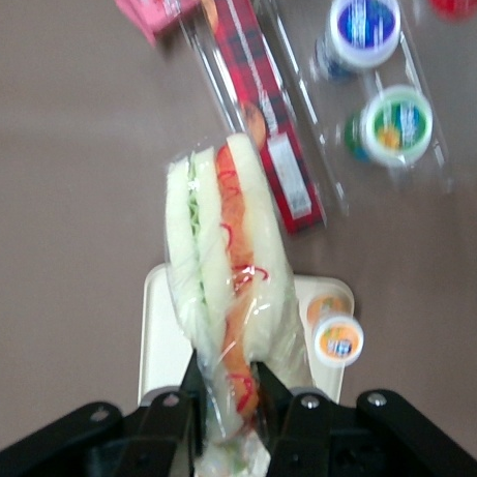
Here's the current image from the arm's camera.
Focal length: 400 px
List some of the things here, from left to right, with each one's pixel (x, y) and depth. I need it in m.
- white tray: [166, 353], 0.524 m
- small bottle with orange lid: [337, 337], 0.434 m

